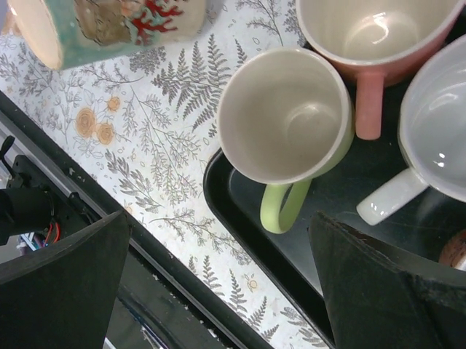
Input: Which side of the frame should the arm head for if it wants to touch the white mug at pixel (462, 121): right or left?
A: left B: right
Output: B: right
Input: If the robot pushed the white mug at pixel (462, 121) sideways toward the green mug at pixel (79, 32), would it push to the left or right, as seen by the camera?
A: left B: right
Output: A: left
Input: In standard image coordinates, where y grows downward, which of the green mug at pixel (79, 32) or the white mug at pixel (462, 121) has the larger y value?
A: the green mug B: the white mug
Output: B: the white mug
